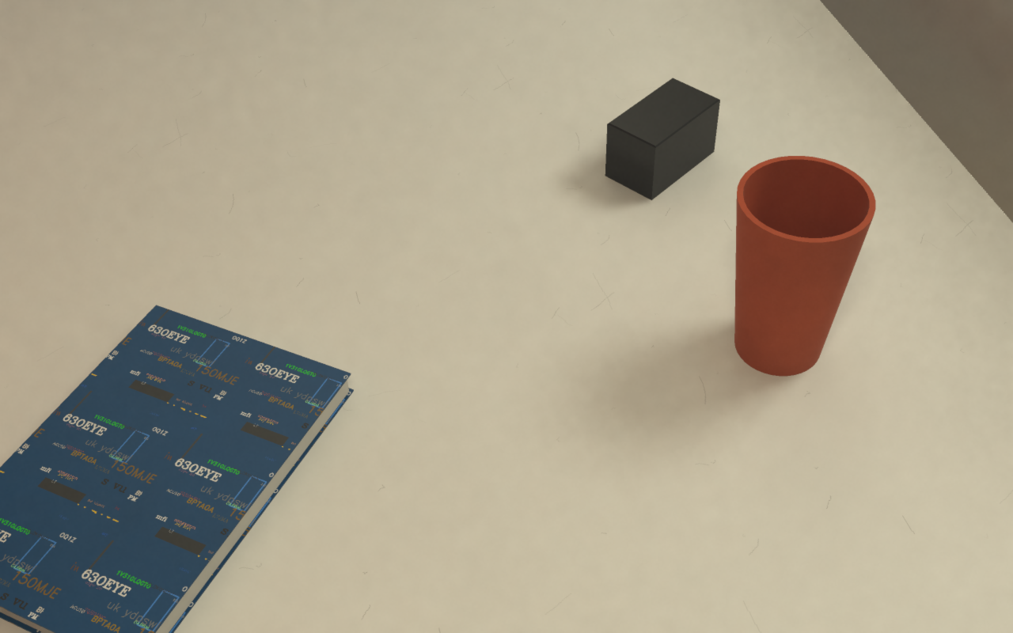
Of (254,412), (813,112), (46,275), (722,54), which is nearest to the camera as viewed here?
(254,412)

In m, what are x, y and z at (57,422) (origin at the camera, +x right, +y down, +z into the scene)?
(-0.225, 0.053, 0.599)

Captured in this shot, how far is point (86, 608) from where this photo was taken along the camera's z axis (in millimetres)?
523

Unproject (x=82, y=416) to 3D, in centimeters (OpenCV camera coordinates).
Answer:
(-21.3, 5.0, 60.2)

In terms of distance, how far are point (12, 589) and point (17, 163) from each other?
343 mm

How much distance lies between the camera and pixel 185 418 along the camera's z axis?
0.599 meters

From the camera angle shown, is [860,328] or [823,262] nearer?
[823,262]

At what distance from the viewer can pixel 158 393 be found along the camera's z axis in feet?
2.006

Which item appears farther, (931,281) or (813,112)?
(813,112)

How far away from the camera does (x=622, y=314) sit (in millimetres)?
662

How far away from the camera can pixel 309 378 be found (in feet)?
2.021

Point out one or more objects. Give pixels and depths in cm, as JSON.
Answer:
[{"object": "box", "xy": [662, 138], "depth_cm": 70.7}]

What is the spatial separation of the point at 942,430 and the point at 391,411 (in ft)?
0.910

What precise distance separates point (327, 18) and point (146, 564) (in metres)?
0.485

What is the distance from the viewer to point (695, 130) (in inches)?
28.71

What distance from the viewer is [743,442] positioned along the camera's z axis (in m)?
0.596

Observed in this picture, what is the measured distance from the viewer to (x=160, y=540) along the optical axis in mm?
547

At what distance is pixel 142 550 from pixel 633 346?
27.0 cm
